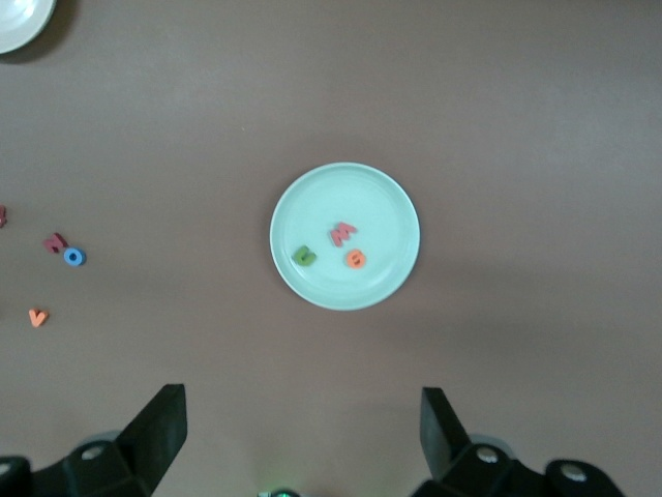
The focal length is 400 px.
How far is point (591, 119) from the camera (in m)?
0.519
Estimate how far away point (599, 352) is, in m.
0.595
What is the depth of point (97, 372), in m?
0.605
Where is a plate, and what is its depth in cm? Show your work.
Pixel: (343, 207)
Edge pixels: (270, 236), (419, 236)
Apparent size = 419 - 270 = 149 px
True size ≈ 19.8 cm
Depth = focal length * true size / apparent size = 400 * 19.8 / 149 = 53.2 cm
